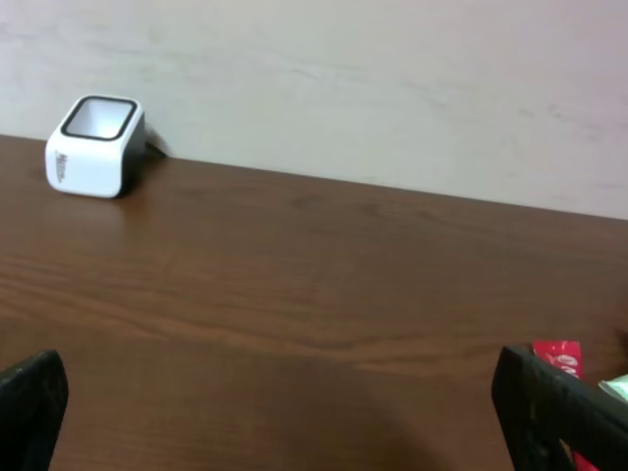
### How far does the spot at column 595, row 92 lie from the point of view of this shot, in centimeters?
55.7 centimeters

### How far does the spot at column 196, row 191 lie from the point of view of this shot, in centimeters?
51.6 centimeters

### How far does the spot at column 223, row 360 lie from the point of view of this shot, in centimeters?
30.5 centimeters

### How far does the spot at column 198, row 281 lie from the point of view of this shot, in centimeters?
37.3 centimeters

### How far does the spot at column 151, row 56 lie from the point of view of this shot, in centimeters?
52.4 centimeters

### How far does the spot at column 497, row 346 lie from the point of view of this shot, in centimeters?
36.9 centimeters

